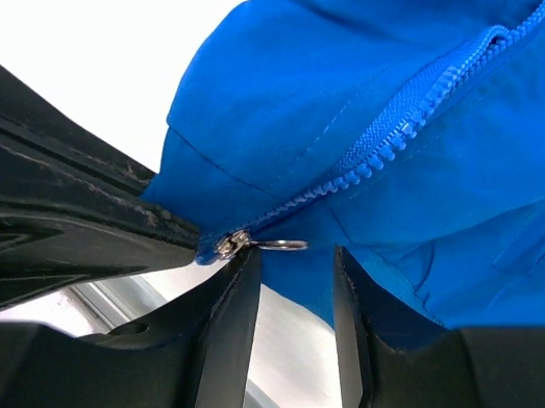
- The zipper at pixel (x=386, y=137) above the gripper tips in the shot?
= yes
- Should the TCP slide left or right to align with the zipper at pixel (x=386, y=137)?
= right
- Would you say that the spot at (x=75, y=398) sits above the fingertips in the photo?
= no
